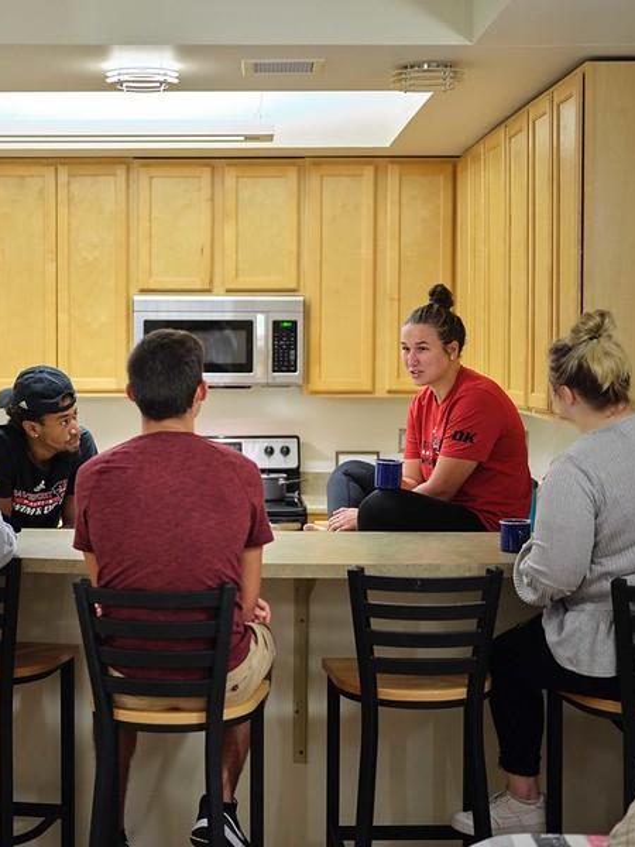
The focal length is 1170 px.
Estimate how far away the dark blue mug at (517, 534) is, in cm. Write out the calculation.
Edge pixels: (515, 518), (515, 553)
Physical size ≈ 8.6 cm
Size in the image = 553 - 518 = 35 px
Distance from the camera = focal length * physical size / size in the image = 1170 * 8.6 / 35 = 287.5 cm
